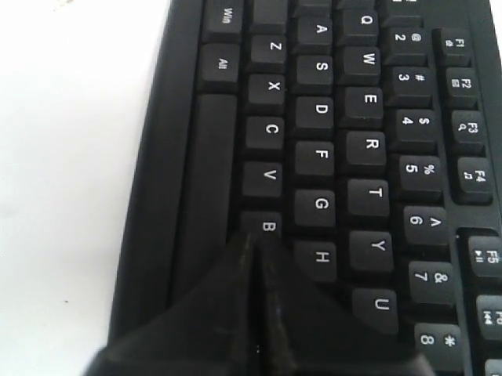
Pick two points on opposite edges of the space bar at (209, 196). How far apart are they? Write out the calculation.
True size ≈ 1.7 cm
Edges: (184, 194), (229, 199)
Size in the image = √((229 - 184)² + (199 - 194)²) = 45 px
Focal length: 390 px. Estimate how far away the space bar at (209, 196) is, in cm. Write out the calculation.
Depth = focal length × true size / size in the image = 390 × 1.7 / 45 = 14.7 cm
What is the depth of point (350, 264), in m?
0.131
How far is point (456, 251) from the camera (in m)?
0.134
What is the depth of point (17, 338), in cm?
14.3
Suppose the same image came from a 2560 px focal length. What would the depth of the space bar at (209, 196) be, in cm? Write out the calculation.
Depth = focal length × true size / size in the image = 2560 × 1.7 / 45 = 96.7 cm
